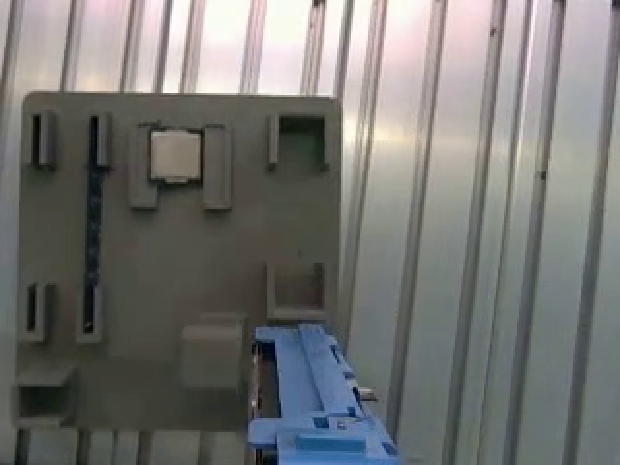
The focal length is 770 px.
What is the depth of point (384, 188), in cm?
51.0
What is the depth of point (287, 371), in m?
0.185
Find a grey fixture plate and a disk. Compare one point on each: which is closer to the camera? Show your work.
Grey fixture plate: pixel (181, 258), depth ≈ 49.8 cm
Disk: pixel (307, 396), depth ≈ 16.7 cm
Depths: 16.7 < 49.8
Closer to the camera: disk
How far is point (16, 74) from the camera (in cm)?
51.0
